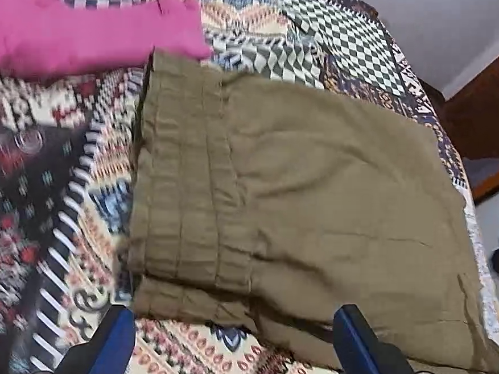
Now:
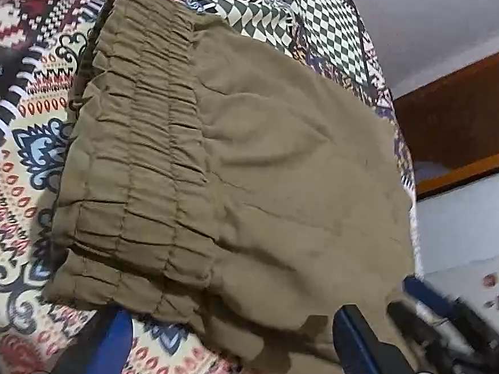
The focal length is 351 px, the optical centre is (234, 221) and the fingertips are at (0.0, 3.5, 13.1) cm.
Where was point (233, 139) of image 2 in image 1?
[265, 174]
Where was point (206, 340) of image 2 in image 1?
[261, 339]
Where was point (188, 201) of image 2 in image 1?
[228, 229]
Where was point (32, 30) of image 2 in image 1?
[88, 109]
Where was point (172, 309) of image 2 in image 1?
[228, 314]
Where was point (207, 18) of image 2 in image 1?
[232, 73]
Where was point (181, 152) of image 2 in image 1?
[221, 192]
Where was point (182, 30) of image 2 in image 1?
[212, 90]
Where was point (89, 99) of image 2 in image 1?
[143, 163]
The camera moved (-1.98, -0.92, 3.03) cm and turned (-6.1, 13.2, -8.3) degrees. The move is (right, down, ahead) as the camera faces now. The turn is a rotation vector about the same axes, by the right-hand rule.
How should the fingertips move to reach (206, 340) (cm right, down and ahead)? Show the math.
In image 1: (261, 339)
Lens distortion: small
Without the rotation = (261, 339) rotated by (6.1, -13.2, 8.3) degrees = (166, 297)
Shift in y = 297 - 340 = -43 px
Pixels from centre = 297 - 221 = 76 px
Depth = (focal length · move down - pixels from centre · move ahead) / shift = (351 · (-0.92) - 76 · 3.03) / (-43) = (-322.92 - 230.28) / (-43) = -553.2 / (-43) = 12.9 cm
Right of the camera ≈ -1.1 cm
Down from the camera ≈ 4.6 cm
From the fingertips = (right, down, depth) - fingertips = (-1.1, 4.6, 12.9) - (0.0, 3.5, 13.1) = (-1.1, 1.1, -0.2) cm
Would the fingertips close on that exact spot? maybe
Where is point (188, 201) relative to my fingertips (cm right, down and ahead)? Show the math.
In image 1: (228, 229)
Lens distortion: small
Without the rotation = (228, 229) rotated by (6.1, -13.2, 8.3) degrees = (147, 184)
Shift in x = 147 - 188 = -41 px
Pixels from centre = 147 - 234 = -87 px
Depth = (focal length · move right - pixels from centre · move ahead) / shift = (351 · (-1.98) - (-87) · 3.03) / (-41) = (-694.98 - (-263.61)) / (-41) = -431.37 / (-41) = 10.5 cm
Right of the camera = (x - centre x) · depth / focal length = (188 - 234) · 10.5 / 351 = -1.4 cm
Down from the camera = (y - centre y) · depth / focal length = (201 - 221) · 10.5 / 351 = -0.6 cm
From the fingertips = (right, down, depth) - fingertips = (-1.4, -0.6, 10.5) - (0.0, 3.5, 13.1) = (-1.4, -4.1, -2.6) cm
Would the fingertips close on that exact spot? no
